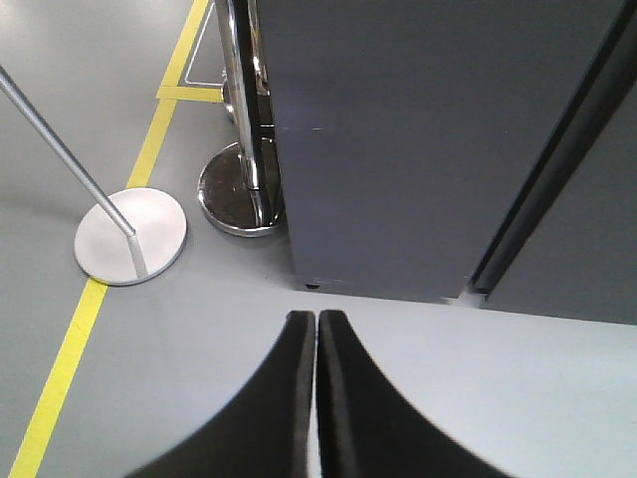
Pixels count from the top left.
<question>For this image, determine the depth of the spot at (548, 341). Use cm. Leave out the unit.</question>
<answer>108.0</answer>
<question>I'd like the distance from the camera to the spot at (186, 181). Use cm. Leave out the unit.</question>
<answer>134.9</answer>
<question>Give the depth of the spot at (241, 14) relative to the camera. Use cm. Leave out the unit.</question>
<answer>90.5</answer>
